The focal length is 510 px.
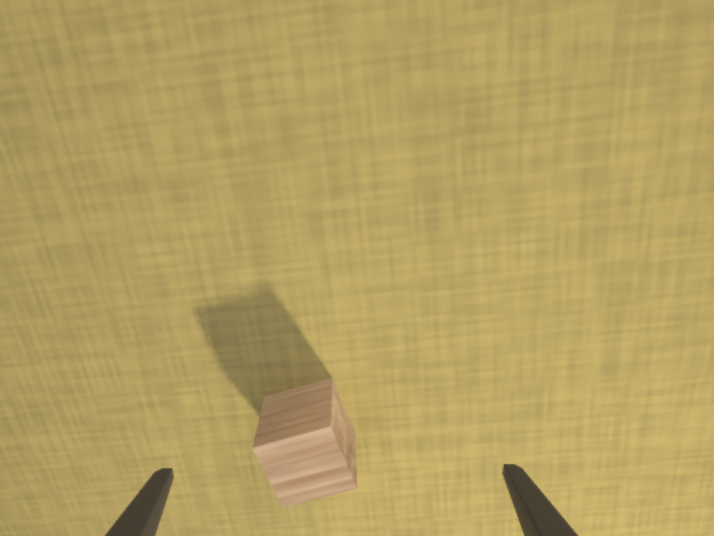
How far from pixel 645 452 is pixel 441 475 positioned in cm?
10.4

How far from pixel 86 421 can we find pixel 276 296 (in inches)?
4.88

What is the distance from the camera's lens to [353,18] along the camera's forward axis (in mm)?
190

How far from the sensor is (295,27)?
0.626ft

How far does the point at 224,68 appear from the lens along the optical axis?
0.195 m

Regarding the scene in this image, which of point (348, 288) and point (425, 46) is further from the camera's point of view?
point (348, 288)

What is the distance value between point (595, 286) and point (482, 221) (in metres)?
0.061

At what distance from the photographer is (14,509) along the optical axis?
278 mm

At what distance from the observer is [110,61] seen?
193 mm

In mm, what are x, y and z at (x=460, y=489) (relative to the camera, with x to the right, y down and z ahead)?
(55, 119, 277)

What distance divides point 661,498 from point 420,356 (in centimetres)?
16.0

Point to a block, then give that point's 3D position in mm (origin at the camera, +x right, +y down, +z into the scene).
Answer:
(307, 444), at (-21, 76, 219)

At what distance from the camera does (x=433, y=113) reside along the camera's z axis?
204mm

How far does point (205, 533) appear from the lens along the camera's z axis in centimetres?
28.7

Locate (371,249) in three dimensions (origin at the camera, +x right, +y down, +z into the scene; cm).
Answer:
(0.6, -0.8, 22.5)

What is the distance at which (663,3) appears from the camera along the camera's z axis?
0.192m
